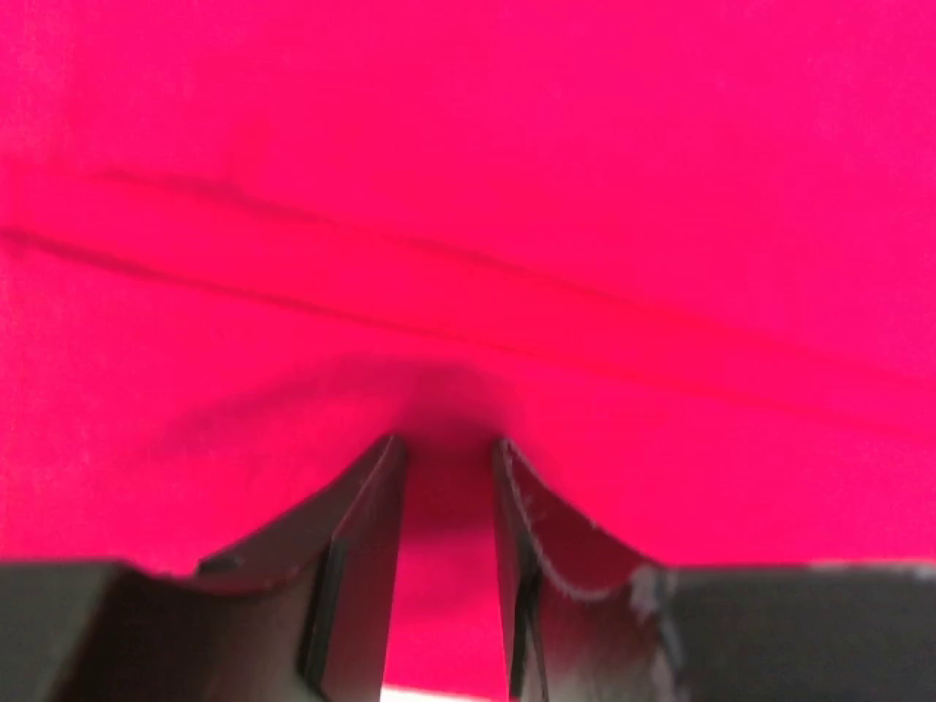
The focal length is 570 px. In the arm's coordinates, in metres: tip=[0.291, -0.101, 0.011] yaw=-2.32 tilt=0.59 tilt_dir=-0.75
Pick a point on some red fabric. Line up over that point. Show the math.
Red fabric: at (622, 237)
Going straight down, the gripper lands at: (446, 448)
Error right in the image ≈ 0.042 m
Error up in the image ≈ 0.054 m
Image right, in the arm's axes = (cos(yaw), sin(yaw)) = (cos(-2.32), sin(-2.32)) = (-0.681, -0.732)
Image up, in the arm's axes = (-sin(yaw), cos(yaw)) = (0.732, -0.681)
Move = error right × image right + error up × image up = 0.042 × (-0.681, -0.732) + 0.054 × (0.732, -0.681) = (0.011, -0.068) m
Target = tip + move = (0.291, -0.101) + (0.011, -0.068) = (0.302, -0.169) m
Distance to move = √(0.011² + (-0.068)²) = 0.069 m
Lined up before moving (within 0.02 m)? 0.069 ≥ 0.02, so no
